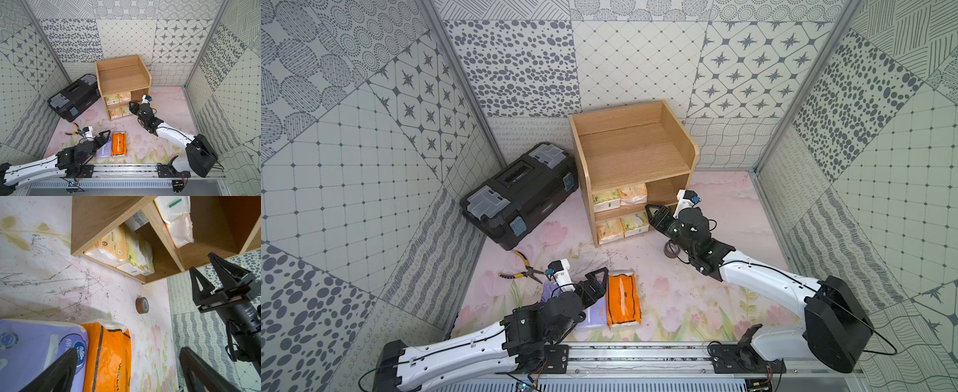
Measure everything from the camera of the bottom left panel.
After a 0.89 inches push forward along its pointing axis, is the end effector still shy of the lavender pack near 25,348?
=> No
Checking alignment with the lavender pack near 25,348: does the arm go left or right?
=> Left
